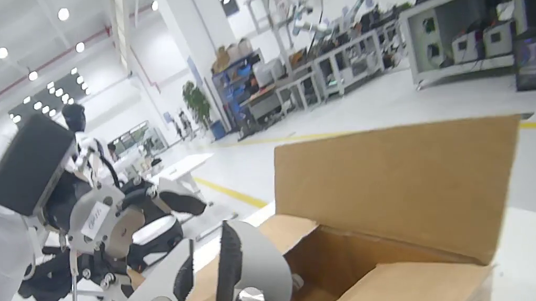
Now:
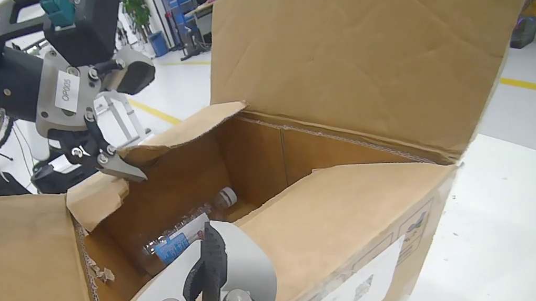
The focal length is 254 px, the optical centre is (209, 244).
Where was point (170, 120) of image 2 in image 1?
[231, 193]
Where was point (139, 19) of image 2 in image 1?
[201, 112]
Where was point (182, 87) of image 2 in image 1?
[240, 164]
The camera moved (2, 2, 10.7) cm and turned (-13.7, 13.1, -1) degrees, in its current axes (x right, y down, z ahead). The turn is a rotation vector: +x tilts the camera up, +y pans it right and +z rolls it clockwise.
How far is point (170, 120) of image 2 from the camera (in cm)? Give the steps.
Same point in image 1: (231, 193)
Lens distortion: small
Without the rotation = (231, 193) rotated by (13.7, -13.1, 1) degrees = (173, 124)
Shift in y = 124 - 120 = 4 px, too small to triangulate
Depth by eye: about 267.3 cm
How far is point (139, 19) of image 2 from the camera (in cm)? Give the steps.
Same point in image 1: (201, 112)
Lens distortion: too large to triangulate
Depth by eye: about 498.1 cm
